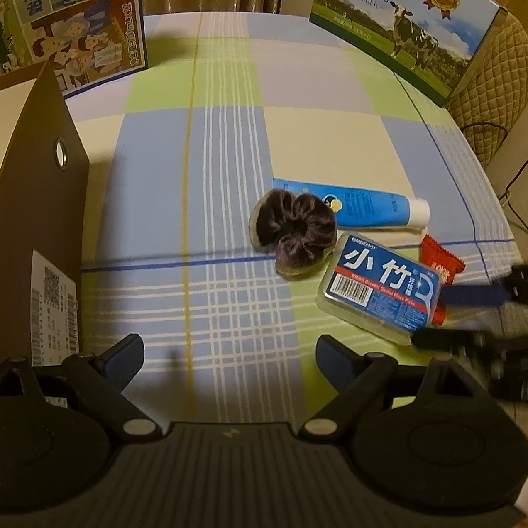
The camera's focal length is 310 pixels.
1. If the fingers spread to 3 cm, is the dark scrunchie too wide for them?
Yes
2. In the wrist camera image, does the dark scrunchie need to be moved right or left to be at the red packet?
Right
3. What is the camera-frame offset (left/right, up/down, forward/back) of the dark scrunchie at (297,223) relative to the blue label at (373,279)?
Left 5.0 cm, up 3.8 cm, forward 1.7 cm
